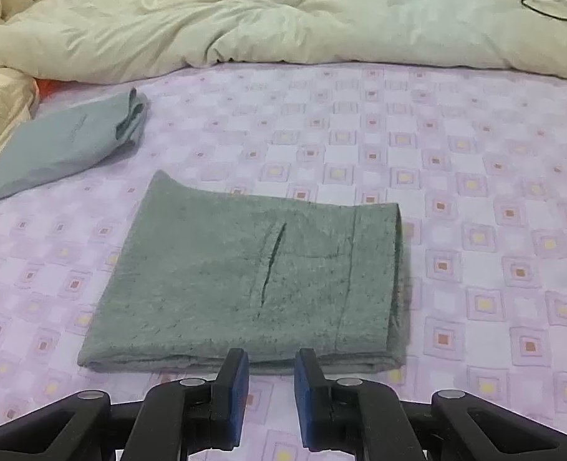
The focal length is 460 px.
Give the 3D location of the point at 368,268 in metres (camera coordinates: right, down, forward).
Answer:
(0.075, 0.033, 0.402)

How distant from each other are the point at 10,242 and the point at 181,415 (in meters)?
0.59

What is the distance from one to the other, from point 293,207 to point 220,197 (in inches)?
3.40

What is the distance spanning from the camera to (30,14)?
92.0cm

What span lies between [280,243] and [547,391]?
0.28 metres

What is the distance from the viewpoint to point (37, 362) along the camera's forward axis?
41.4cm

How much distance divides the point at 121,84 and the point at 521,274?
31.32 inches

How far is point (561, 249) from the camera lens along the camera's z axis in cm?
42.2

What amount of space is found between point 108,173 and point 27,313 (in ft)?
0.82

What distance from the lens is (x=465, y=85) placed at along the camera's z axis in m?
0.68

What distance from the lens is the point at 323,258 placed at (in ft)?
1.38

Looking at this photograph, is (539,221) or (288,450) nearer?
(288,450)

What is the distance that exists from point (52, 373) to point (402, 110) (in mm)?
565

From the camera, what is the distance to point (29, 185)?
25.44 inches

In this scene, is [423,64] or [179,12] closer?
[423,64]

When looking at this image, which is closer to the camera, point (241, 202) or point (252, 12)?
point (241, 202)

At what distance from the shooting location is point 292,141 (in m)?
0.62

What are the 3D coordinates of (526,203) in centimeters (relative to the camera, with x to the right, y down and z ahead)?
(27.7, -3.3, 47.6)

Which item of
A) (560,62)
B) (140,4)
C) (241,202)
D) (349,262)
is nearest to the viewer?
(349,262)

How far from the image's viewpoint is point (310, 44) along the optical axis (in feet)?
2.58

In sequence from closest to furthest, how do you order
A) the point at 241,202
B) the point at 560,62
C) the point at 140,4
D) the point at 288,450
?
1. the point at 288,450
2. the point at 241,202
3. the point at 560,62
4. the point at 140,4

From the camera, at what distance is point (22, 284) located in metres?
0.50

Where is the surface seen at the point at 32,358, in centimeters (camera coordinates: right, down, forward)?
(-26.2, 13.1, 41.9)
